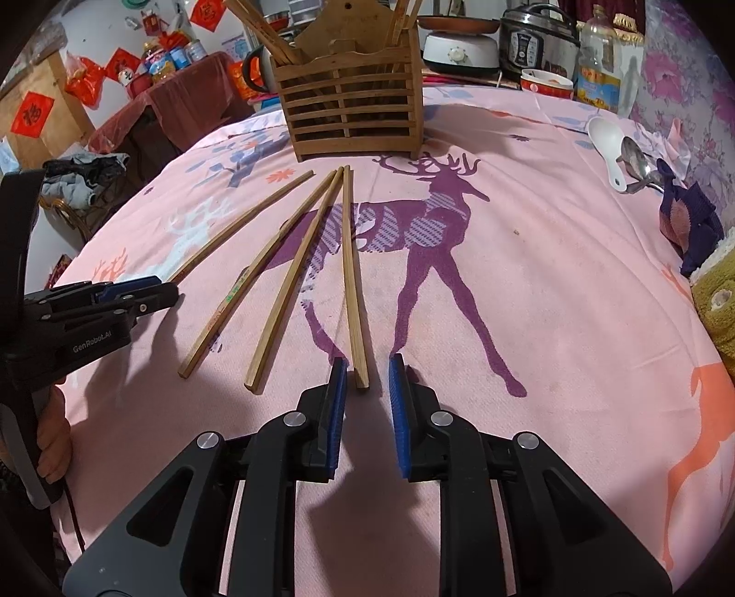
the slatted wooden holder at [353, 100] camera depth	23.3 centimetres
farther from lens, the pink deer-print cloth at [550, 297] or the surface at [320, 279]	The surface at [320, 279]
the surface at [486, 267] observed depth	15.2 centimetres
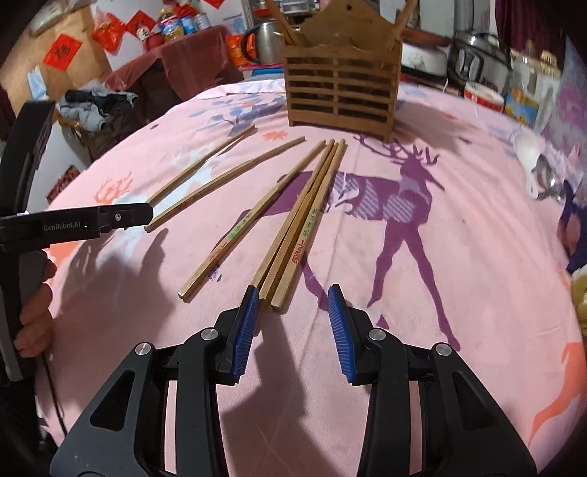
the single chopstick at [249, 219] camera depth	17.1 centimetres
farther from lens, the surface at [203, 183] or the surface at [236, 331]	The surface at [203, 183]
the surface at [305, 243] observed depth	15.3 centimetres
